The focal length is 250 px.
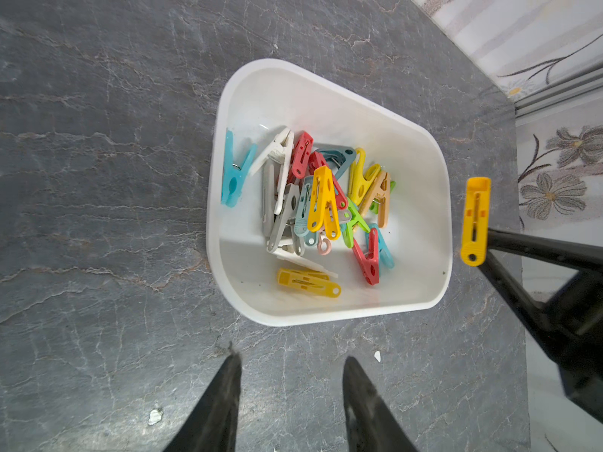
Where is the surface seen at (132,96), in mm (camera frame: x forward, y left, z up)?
(173, 121, 87)

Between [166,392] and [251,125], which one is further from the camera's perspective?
[251,125]

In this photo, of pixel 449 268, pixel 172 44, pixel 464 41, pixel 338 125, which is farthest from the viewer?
pixel 464 41

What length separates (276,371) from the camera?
21.8cm

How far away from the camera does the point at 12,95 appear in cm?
13.8

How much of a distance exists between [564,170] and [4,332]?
0.869m

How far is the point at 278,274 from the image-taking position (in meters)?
0.216

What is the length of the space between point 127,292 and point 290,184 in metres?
0.139

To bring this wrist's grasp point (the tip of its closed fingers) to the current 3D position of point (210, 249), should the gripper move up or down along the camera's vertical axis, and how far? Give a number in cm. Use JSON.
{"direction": "up", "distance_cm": 3.8}

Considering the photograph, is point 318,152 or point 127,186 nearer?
point 127,186

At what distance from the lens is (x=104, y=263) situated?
6.18 inches

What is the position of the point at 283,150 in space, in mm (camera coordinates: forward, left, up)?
(220, 16, 62)

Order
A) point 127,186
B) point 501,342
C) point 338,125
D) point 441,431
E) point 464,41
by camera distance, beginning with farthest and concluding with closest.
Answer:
point 464,41, point 501,342, point 441,431, point 338,125, point 127,186

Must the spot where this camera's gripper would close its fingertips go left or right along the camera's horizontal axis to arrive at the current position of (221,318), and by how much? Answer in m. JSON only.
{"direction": "left", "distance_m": 0.058}

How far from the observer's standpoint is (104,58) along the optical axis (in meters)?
0.165

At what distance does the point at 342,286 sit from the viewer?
0.837 feet

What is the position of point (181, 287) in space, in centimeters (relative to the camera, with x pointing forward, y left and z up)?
(18.1, 8.9, -4.2)

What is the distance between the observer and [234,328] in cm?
20.1

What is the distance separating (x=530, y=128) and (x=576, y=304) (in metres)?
0.676

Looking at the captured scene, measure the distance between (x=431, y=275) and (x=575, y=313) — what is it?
0.117m

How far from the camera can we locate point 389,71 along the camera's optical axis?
344 millimetres

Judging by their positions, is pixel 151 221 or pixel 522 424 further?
pixel 522 424

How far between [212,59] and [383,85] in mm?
224

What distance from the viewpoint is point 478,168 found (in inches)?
18.28

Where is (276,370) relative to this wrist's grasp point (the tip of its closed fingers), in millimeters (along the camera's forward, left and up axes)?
(123, 17, -67)

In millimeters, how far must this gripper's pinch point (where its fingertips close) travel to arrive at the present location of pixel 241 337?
122

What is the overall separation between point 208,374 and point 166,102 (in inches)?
7.70
